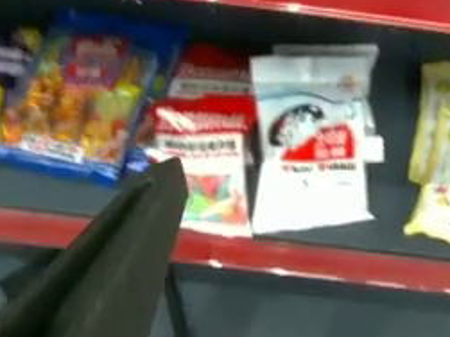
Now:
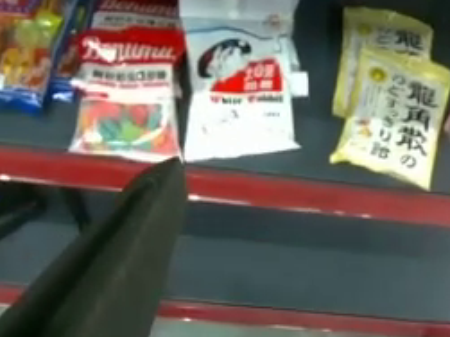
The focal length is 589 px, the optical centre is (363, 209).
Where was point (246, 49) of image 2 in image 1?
[318, 114]
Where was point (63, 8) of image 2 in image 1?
[142, 78]
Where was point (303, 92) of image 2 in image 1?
[378, 157]
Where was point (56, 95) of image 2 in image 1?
[132, 167]
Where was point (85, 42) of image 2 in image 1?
[159, 112]
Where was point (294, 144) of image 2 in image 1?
[367, 214]
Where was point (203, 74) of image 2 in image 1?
[274, 142]
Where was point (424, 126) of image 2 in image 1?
out of view
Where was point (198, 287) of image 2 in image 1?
out of view
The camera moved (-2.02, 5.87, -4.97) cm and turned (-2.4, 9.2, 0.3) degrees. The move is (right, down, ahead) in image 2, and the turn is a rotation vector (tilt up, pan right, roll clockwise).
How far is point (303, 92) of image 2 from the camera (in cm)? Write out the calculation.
In image 1: (378, 157)
Lens distortion: small
Corrected for the turn = (378, 157) rotated by (2.4, -9.2, -0.3) degrees = (282, 132)
Parallax in y = 132 - 92 = 40 px
Pixels from centre = 132 - 209 = -77 px
Depth = (focal length * move down - pixels from centre * move ahead) / parallax = (589 * 5.87 - (-77) * (-4.97)) / 40 = (3457.43 - 382.69) / 40 = 3074.74 / 40 = 76.9 cm
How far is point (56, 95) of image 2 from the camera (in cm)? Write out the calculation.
In image 1: (132, 167)
Lens distortion: small
Corrected for the turn = (132, 167) rotated by (2.4, -9.2, -0.3) degrees = (13, 139)
Parallax in y = 139 - 95 = 44 px
Pixels from centre = 139 - 209 = -70 px
Depth = (focal length * move down - pixels from centre * move ahead) / parallax = (589 * 5.87 - (-70) * (-4.97)) / 44 = (3457.43 - 347.9) / 44 = 3109.53 / 44 = 70.7 cm
